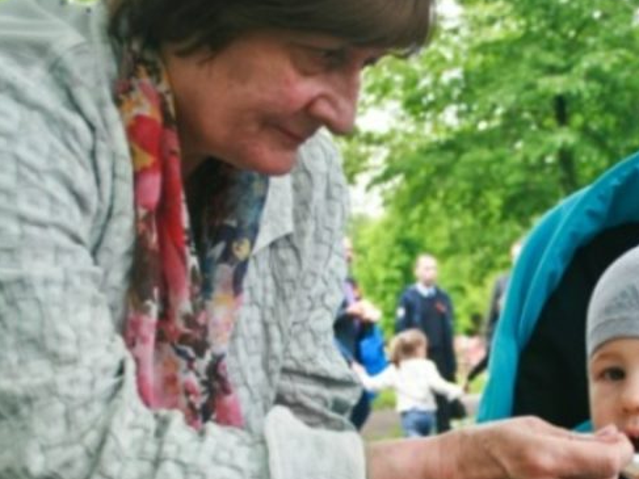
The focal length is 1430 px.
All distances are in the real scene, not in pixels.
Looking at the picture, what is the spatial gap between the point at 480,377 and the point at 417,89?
4.85 meters

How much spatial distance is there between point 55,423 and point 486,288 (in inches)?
1138

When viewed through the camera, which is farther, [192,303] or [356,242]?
[356,242]

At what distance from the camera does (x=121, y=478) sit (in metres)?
1.57

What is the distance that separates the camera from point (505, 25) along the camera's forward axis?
1521 cm

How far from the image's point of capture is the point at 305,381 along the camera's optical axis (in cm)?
242

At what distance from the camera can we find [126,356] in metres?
1.67

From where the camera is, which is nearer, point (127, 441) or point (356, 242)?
point (127, 441)

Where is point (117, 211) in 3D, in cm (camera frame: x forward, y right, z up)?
(184, -26, 4)

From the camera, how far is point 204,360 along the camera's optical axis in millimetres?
2024

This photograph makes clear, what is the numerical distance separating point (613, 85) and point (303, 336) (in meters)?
12.1

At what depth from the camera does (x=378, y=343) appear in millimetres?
10438

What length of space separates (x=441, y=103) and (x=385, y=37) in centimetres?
1342

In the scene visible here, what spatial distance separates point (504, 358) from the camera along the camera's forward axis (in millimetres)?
3412

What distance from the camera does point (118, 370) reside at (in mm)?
1646

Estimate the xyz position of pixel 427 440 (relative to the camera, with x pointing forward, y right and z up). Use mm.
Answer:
(1681, 127, -237)

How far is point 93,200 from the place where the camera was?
177 centimetres

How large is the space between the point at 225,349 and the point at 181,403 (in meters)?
0.15

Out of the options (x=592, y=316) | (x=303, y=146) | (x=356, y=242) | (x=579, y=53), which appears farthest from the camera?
(x=356, y=242)

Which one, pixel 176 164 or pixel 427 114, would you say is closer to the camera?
pixel 176 164

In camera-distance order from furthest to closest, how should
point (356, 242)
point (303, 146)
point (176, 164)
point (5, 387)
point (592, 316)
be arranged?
point (356, 242), point (592, 316), point (303, 146), point (176, 164), point (5, 387)

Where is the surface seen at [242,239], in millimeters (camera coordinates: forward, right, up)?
(2186, -118, 0)

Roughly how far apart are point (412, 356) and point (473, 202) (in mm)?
5138
